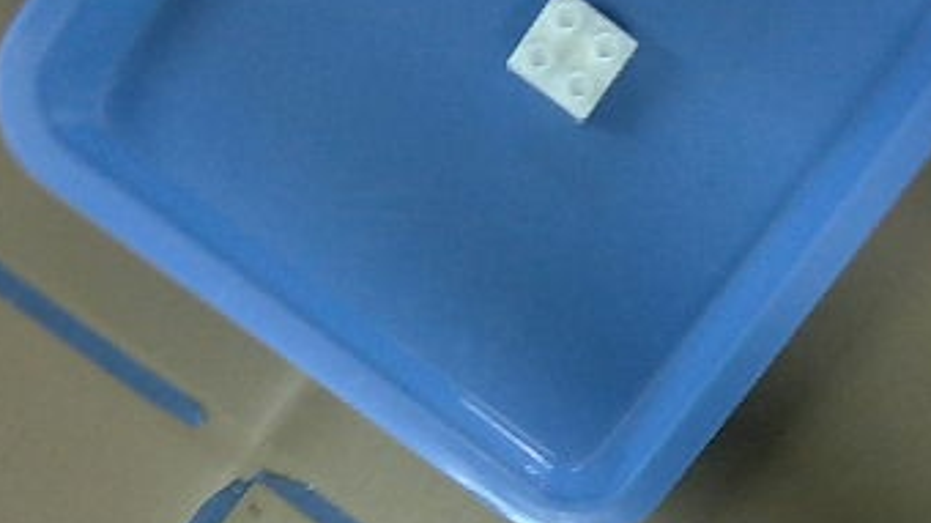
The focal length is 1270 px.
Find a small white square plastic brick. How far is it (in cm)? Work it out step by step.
Position in the image: (573, 50)
Endpoints: (543, 91), (600, 14)
Size in pixels = √((600 - 543)² + (91 - 14)²) = 96 px
True size ≈ 3.2 cm
Depth = focal length · true size / size in pixels = 1270 · 3.2 / 96 = 42.3 cm
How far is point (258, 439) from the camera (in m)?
0.471
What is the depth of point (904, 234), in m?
0.466
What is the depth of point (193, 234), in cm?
42.9
